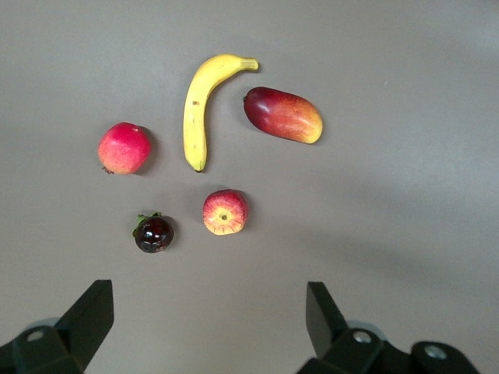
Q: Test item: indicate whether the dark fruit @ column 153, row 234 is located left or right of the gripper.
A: Left
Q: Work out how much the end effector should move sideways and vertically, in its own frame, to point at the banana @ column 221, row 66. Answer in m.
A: Left 0.004 metres, then up 0.192 metres
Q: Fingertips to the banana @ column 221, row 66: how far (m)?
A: 0.389 metres
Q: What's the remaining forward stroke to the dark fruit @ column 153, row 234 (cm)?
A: 34.4 centimetres
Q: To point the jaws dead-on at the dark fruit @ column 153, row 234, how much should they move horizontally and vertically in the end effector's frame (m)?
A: Left 0.110 metres, then down 0.062 metres
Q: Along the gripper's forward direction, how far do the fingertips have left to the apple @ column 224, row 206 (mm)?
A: 316 millimetres
